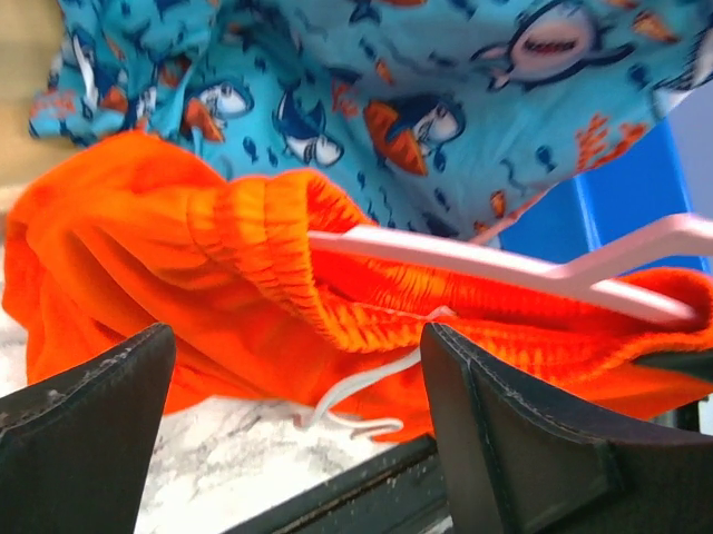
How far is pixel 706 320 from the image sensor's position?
23.9cm

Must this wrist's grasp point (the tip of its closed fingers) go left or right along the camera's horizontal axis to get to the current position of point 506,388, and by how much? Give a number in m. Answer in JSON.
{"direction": "right", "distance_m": 0.046}

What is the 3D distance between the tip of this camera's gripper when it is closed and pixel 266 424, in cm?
26.9

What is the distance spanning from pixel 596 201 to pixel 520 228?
0.874 ft

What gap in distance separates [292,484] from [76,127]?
316 millimetres

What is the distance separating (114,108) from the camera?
32.5cm

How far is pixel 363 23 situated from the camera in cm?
27.9

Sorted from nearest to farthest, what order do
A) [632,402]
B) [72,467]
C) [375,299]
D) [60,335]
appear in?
[72,467] → [375,299] → [60,335] → [632,402]

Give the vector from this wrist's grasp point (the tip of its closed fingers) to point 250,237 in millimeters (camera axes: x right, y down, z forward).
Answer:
(-21, -31, 23)

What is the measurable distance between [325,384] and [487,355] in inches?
8.65

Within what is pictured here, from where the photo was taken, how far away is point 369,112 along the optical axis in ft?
1.19

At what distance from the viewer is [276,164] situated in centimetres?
36.9

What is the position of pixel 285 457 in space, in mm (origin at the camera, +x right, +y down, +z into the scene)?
(-59, 158, 392)

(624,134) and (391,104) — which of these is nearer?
(624,134)

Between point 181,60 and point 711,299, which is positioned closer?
point 711,299

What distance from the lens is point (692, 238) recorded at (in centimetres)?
17.3

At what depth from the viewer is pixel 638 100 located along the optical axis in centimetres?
22.8

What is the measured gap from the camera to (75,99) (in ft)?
1.01

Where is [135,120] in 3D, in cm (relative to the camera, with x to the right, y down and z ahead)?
(-16.6, -11.0, 35.0)

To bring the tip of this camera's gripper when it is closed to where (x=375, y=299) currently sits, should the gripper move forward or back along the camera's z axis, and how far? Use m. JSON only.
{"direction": "forward", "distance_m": 0.082}

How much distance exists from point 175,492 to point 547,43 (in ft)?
1.19

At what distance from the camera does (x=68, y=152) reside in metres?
0.34

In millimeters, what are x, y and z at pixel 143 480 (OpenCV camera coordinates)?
(-54, 54, 116)

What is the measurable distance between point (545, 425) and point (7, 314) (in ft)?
1.11

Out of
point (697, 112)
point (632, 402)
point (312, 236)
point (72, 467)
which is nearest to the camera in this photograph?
point (72, 467)

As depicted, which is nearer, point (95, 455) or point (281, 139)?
point (95, 455)

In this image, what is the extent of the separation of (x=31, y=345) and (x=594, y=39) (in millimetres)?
356
